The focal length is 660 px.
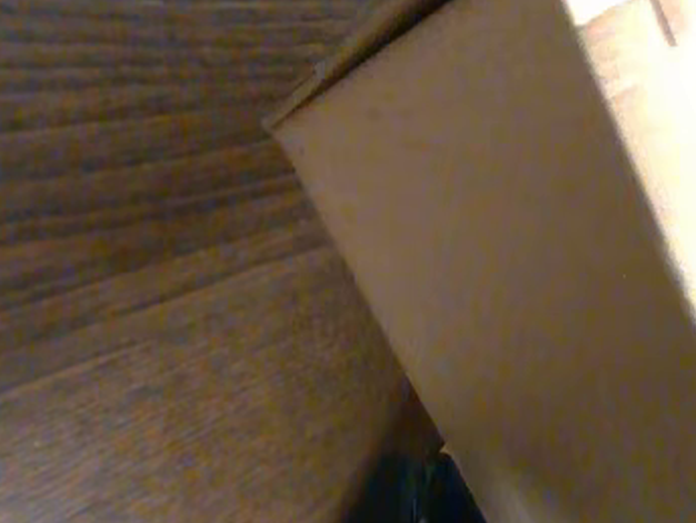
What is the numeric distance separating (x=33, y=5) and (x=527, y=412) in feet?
0.290

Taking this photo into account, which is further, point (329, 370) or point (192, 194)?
point (329, 370)

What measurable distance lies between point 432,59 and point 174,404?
8.4cm

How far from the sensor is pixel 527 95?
6.7 centimetres

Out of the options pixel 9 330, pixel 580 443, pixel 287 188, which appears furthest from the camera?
pixel 287 188

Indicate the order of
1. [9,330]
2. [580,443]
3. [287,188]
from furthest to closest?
[287,188] → [9,330] → [580,443]

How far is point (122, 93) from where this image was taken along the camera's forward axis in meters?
0.108

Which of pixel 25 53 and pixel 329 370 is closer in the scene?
pixel 25 53

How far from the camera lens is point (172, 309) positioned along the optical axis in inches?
4.79

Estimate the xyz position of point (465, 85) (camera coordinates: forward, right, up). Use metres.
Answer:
(0.070, 0.013, 0.019)

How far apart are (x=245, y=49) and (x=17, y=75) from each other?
0.130ft

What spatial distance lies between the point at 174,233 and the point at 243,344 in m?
0.028

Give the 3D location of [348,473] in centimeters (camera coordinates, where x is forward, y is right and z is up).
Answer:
(16.6, 0.0, -5.3)

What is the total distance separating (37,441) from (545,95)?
93 mm

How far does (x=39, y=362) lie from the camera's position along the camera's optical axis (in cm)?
10.7

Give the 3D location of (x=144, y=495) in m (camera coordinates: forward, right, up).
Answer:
(0.124, -0.037, -0.043)

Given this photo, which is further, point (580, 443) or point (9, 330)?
point (9, 330)

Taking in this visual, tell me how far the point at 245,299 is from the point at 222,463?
0.110 feet

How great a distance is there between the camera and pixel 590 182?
6.7cm

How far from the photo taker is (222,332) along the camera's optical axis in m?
0.130

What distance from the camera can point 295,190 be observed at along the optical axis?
0.450ft

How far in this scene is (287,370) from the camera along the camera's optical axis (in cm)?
14.5

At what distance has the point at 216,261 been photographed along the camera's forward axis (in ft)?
0.415
